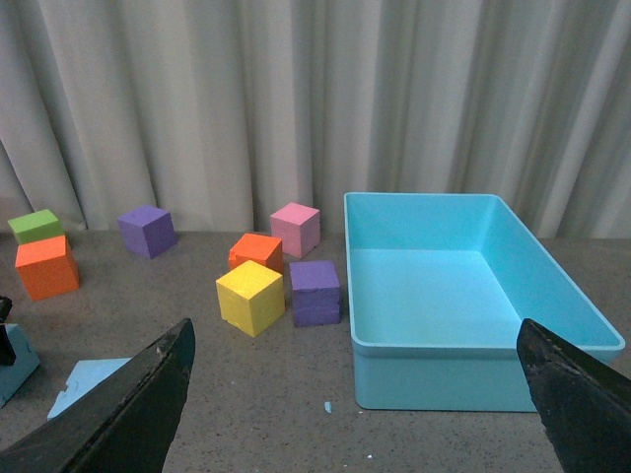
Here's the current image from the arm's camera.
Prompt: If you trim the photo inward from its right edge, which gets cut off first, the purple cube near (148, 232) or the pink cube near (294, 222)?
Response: the pink cube

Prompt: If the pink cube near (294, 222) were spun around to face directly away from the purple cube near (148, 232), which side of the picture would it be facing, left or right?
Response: right

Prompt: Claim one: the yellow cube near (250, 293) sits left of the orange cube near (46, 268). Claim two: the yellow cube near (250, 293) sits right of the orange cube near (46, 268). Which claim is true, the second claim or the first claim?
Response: the second claim

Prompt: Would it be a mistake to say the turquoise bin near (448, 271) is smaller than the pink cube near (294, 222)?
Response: yes

